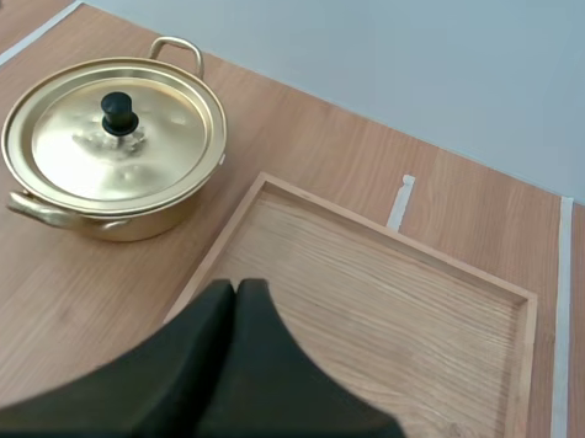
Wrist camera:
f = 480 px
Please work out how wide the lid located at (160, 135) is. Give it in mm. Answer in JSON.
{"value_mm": 168}
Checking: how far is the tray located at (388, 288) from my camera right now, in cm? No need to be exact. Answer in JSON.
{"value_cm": 40}
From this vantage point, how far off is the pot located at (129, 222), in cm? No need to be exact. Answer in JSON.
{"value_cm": 35}
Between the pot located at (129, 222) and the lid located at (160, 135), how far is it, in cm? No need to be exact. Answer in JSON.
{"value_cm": 7}
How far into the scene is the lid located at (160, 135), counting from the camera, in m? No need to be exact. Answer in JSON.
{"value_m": 0.38}
